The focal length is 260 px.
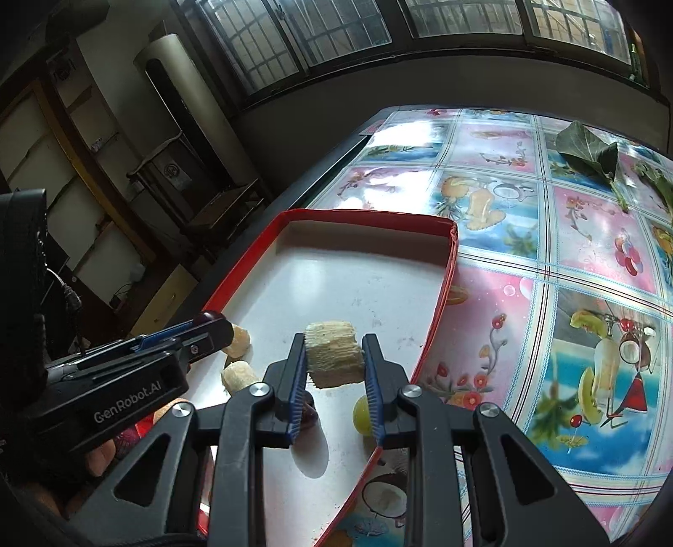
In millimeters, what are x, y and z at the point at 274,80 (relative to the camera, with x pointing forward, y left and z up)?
(1454, 429, 1439)

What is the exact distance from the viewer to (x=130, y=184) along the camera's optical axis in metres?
1.288

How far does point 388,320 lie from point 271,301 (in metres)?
0.118

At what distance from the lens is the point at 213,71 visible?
129.0 cm

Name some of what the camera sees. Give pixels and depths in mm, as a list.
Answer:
- green grape (361, 414): 135 mm

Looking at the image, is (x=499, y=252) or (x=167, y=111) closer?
(x=499, y=252)

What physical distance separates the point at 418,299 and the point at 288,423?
14.9 cm

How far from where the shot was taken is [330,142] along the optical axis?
1413mm

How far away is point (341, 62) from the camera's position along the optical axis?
1.081 m

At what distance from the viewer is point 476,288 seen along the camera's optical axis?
0.179 metres

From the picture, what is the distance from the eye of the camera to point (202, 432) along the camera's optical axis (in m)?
0.060

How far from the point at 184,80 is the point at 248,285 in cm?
178.4

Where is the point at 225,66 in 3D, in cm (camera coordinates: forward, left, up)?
(134.4, 82.3, 160.1)

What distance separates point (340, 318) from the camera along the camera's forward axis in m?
0.207

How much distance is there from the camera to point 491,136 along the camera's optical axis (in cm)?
30.4

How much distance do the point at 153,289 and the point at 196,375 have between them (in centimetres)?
156.0

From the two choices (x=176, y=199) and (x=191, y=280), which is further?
(x=191, y=280)

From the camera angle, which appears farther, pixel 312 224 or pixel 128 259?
pixel 128 259
